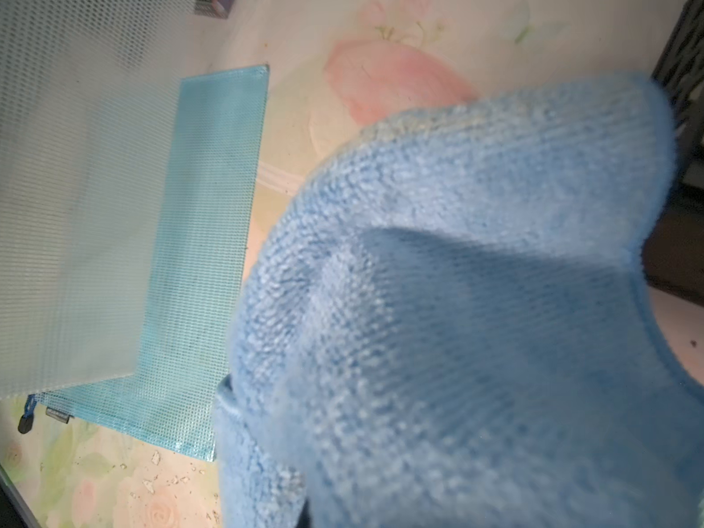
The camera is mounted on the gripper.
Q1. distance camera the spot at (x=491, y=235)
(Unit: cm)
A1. Approximately 7.2 cm.

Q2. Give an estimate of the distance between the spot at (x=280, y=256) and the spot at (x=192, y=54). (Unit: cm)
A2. Approximately 36.9 cm.

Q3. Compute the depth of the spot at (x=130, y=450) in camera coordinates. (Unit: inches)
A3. Approximately 11.0 in.

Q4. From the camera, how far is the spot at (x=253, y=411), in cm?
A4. Approximately 7.9 cm.

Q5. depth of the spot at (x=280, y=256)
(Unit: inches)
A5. Approximately 2.9 in.

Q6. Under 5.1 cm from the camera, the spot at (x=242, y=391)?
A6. No.

